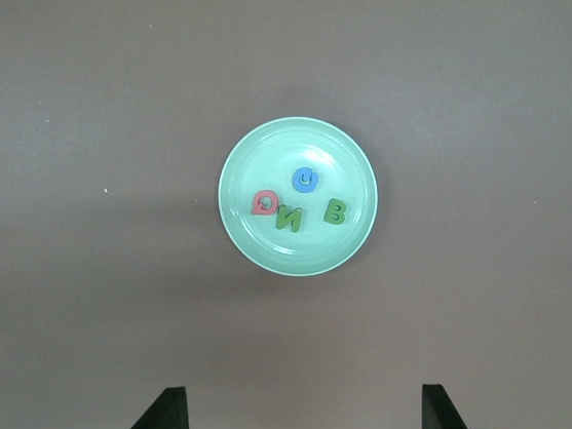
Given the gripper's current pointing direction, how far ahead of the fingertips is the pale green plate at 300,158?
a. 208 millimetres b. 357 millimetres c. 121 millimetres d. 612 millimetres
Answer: b
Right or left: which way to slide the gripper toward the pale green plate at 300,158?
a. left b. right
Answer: a
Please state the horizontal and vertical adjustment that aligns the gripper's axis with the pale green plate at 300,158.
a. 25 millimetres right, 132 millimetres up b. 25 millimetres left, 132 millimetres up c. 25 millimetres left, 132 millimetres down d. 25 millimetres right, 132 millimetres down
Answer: b
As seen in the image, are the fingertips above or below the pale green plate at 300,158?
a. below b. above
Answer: a
